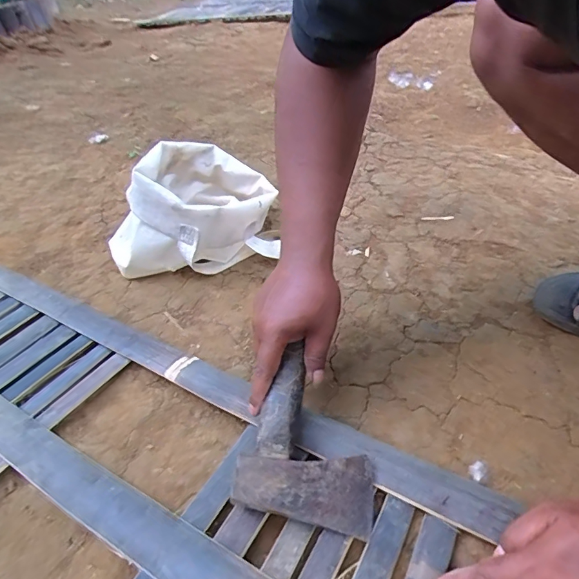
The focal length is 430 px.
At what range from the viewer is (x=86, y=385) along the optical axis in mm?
517

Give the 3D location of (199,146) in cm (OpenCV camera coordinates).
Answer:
(-14.8, -23.6, 71.3)

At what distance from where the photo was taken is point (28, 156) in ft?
3.644

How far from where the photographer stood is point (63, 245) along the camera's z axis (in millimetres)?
804

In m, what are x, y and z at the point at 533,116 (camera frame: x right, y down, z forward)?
(0.252, -0.179, 0.449)

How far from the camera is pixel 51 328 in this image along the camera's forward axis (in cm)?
60.6

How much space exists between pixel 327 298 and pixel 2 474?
37.6cm

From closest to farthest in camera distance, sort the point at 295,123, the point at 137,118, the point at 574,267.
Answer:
the point at 295,123 < the point at 574,267 < the point at 137,118

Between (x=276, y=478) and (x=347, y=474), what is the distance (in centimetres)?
6.4

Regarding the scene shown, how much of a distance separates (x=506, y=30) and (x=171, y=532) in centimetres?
54.7

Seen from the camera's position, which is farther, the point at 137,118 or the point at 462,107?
the point at 137,118

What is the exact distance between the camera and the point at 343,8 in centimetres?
33.5

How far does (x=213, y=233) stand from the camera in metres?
0.610

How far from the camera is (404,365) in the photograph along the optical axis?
50.0 cm

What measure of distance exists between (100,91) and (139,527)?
64.24 inches

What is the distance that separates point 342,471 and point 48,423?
324 millimetres

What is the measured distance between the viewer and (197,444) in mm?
467

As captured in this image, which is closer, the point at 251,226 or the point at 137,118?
the point at 251,226

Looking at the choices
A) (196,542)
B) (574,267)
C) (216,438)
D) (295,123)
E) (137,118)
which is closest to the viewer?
(196,542)

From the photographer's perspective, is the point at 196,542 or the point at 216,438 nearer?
the point at 196,542

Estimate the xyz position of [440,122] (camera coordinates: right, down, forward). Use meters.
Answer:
(0.361, -0.400, 1.038)

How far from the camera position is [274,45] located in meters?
1.953

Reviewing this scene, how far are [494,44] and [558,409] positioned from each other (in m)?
0.371
